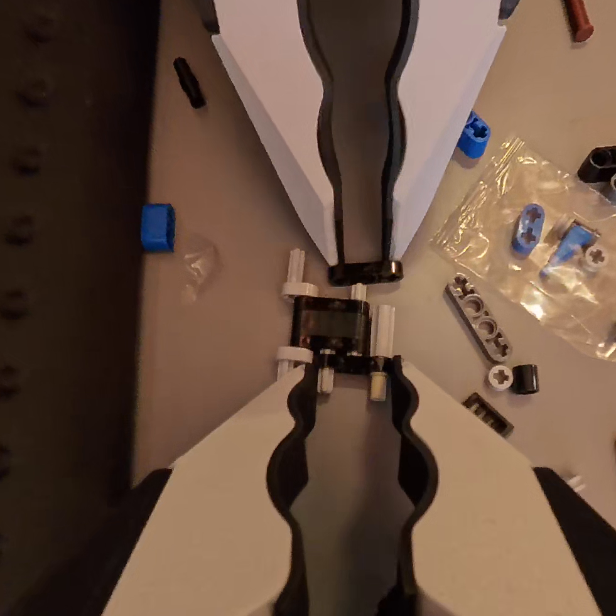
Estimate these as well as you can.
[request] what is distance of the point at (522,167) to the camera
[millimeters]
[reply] I'd estimate 174 mm.
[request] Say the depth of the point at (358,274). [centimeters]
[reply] Looks like 16 cm.
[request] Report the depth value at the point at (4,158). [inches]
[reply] Roughly 7 in from the viewpoint.
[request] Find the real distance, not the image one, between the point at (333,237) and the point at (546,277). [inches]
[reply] 3 in
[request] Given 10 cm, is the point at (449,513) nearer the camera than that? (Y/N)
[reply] Y
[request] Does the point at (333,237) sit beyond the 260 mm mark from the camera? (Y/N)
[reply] N
